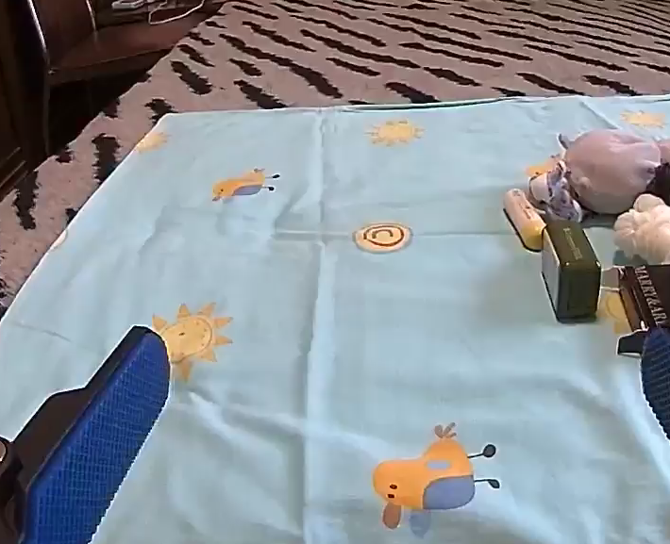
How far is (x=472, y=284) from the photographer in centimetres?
37.9

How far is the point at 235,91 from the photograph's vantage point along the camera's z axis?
774 millimetres

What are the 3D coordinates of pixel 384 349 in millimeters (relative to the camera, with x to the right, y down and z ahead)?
(28, 45, 338)

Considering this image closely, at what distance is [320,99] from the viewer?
0.73 m

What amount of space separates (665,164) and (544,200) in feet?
0.32

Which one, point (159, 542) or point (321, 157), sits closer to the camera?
point (159, 542)

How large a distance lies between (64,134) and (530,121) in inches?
53.70

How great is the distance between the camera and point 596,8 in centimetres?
113.7

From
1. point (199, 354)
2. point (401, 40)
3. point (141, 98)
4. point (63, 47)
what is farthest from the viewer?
point (63, 47)

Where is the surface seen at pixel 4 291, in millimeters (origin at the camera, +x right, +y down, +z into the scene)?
(-258, 26, 401)

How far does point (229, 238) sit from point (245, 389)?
16.7 cm

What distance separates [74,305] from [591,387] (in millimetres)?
338

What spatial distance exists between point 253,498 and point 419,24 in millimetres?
1030

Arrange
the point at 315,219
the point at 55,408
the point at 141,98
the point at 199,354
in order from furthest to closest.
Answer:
1. the point at 141,98
2. the point at 315,219
3. the point at 199,354
4. the point at 55,408

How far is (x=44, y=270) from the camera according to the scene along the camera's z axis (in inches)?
16.50

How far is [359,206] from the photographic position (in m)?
0.48

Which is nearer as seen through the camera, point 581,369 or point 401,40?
point 581,369

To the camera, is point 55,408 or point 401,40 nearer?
point 55,408

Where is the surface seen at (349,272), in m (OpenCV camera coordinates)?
(0.010, 0.001, 0.403)

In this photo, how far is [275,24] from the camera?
116.2cm

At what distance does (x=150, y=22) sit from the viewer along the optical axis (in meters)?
1.55

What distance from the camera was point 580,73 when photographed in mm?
732

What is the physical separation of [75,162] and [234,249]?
0.911 feet
